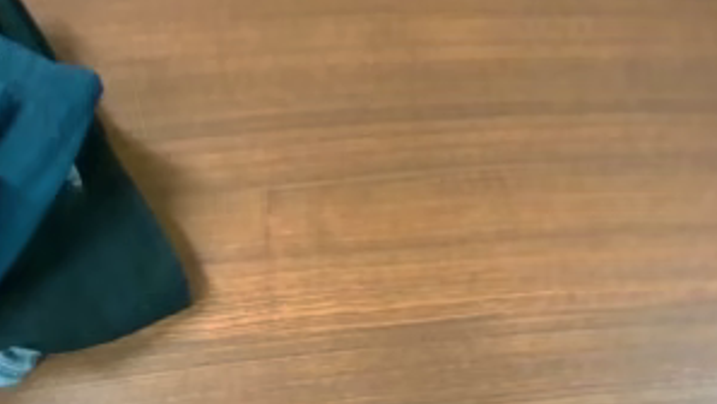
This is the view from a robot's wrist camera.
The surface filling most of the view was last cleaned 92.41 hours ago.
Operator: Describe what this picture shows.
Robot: Dark and teal-blue fabric lies at the left edge of a surface with a wood-grain look, and the rest of the surface is bare.
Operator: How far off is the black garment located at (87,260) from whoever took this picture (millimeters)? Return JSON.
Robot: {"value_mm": 444}
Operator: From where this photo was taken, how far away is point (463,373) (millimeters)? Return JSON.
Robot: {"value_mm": 485}
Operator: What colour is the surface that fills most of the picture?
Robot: The surface is brown.
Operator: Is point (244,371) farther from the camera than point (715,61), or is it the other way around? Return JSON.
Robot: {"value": "point (715,61)"}
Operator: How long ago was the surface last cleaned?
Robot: It was last cleaned 92.41 hours ago.
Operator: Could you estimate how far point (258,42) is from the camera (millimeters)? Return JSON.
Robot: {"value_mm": 586}
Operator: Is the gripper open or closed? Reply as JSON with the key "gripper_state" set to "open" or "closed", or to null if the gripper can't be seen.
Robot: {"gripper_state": null}
